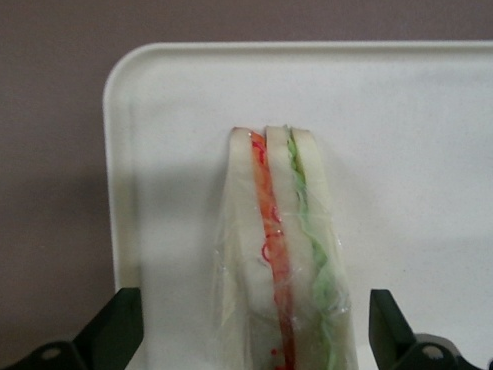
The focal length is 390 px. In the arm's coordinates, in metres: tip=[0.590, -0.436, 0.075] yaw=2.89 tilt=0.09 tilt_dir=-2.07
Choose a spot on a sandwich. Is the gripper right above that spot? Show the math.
Sandwich: pixel (284, 277)
Spot straight below the gripper: (258, 295)
Error right in the picture ≈ 0.011 m
Error up in the picture ≈ 0.008 m
Picture right, in the arm's axes = (cos(yaw), sin(yaw)) = (cos(2.89), sin(2.89)) = (-0.969, 0.249)
Picture up, in the arm's axes = (-sin(yaw), cos(yaw)) = (-0.249, -0.969)
Move = error right * picture right + error up * picture up = 0.011 * (-0.969, 0.249) + 0.008 * (-0.249, -0.969) = (-0.013, -0.005) m
New position = tip + move = (0.590, -0.436) + (-0.013, -0.005) = (0.577, -0.441) m
Length of the move = sqrt((-0.013)^2 + (-0.005)^2) = 0.014 m
Lined up (within 0.02 m)? 0.014 < 0.02, so yes
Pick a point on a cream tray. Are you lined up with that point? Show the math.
Cream tray: pixel (465, 176)
Spot straight below the gripper: (258, 295)
Error right in the picture ≈ 0.124 m
Error up in the picture ≈ 0.042 m
Picture right, in the arm's axes = (cos(yaw), sin(yaw)) = (cos(2.89), sin(2.89)) = (-0.969, 0.249)
Picture up, in the arm's axes = (-sin(yaw), cos(yaw)) = (-0.249, -0.969)
Move = error right * picture right + error up * picture up = 0.124 * (-0.969, 0.249) + 0.042 * (-0.249, -0.969) = (-0.131, -0.010) m
New position = tip + move = (0.590, -0.436) + (-0.131, -0.010) = (0.459, -0.446) m
Length of the move = sqrt((-0.131)^2 + (-0.010)^2) = 0.131 m
Lined up (within 0.02 m)? 0.131 >= 0.02, so no
